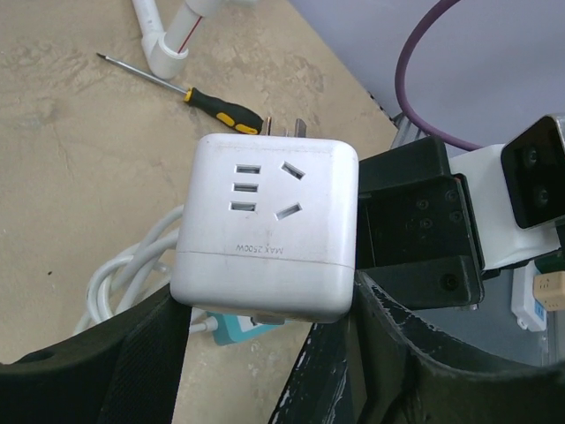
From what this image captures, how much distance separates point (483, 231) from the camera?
0.180m

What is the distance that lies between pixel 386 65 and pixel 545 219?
0.632 m

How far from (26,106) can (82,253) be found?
0.475ft

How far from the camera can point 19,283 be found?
0.300 m

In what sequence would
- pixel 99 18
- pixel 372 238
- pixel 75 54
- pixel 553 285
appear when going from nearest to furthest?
pixel 372 238, pixel 75 54, pixel 99 18, pixel 553 285

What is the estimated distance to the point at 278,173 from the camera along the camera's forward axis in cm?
12.0

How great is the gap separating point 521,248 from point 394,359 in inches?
4.58

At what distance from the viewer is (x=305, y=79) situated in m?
0.612

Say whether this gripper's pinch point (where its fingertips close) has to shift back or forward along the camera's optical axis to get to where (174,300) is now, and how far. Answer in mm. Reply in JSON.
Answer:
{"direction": "back", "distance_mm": 30}

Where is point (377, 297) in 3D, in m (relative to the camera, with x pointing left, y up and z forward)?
(-0.031, -0.028, 0.124)

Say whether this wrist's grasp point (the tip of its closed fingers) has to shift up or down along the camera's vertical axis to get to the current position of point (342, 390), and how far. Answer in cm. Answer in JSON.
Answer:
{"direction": "down", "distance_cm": 18.2}

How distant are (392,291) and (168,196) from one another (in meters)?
0.290

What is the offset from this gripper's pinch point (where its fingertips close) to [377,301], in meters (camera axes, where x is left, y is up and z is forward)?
(-0.034, -0.002, -0.031)

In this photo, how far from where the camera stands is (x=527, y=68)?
0.616m

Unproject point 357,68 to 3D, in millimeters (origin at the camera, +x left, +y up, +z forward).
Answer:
(-146, 281, 740)

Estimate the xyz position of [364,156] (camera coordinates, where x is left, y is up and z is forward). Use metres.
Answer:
(-0.137, 0.092, 0.634)

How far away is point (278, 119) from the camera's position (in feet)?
1.777

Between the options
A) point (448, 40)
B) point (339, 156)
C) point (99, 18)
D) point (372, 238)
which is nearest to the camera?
point (339, 156)

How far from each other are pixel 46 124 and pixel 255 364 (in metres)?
0.307

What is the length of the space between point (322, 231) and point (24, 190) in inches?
12.40

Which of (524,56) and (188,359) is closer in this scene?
(188,359)

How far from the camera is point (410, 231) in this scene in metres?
0.190

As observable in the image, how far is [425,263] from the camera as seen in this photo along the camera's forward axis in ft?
0.552

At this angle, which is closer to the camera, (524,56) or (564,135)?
(564,135)

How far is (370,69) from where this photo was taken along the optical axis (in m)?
0.732

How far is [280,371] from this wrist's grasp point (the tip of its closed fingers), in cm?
29.6

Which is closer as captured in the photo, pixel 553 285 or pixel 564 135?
pixel 564 135
